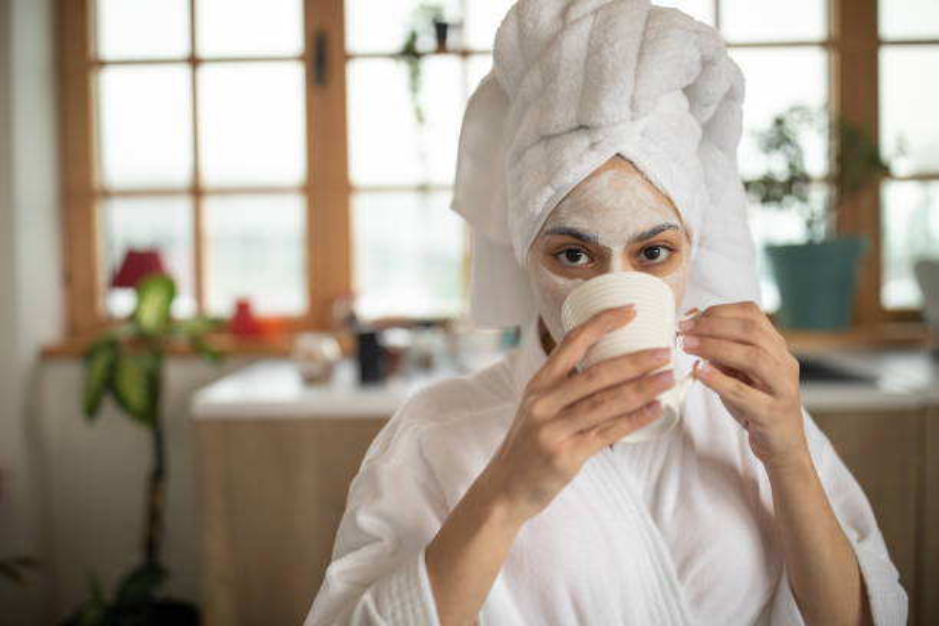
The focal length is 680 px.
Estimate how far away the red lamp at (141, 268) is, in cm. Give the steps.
Endpoints: (110, 285), (162, 256)
Physical size ≈ 19.1 cm
Apparent size = √((162 − 110)² + (285 − 256)²) = 60 px
Distance = focal length × physical size ÷ apparent size = 680 × 19.1 ÷ 60 = 216.5 cm
